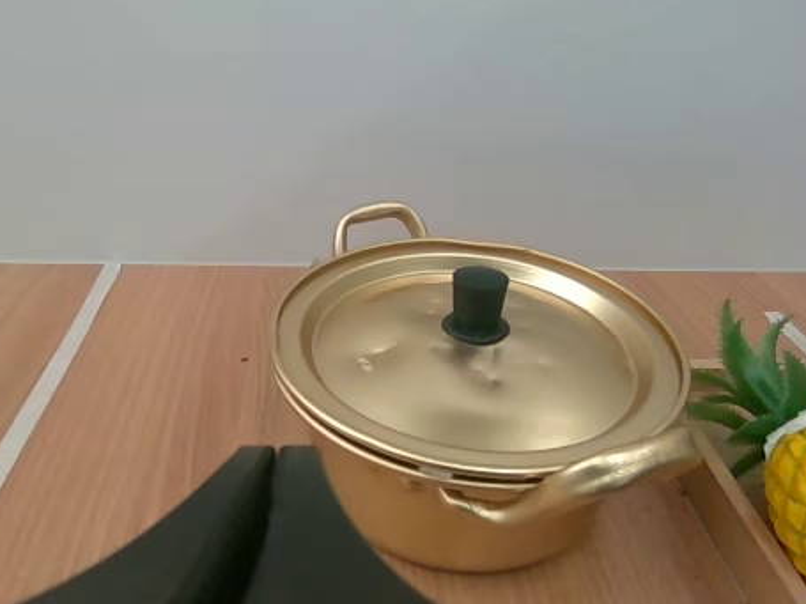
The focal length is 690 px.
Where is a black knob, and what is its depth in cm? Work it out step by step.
Pixel: (479, 307)
Opposite edges: (475, 266), (475, 344)
Apparent span = 344 − 266 = 78 px
Real span ≈ 3.2 cm
Distance from the camera = focal length × real span ÷ apparent span = 690 × 3.2 ÷ 78 = 28.3 cm
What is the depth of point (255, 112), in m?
0.444
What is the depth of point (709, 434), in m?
0.338
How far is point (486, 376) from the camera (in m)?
0.263
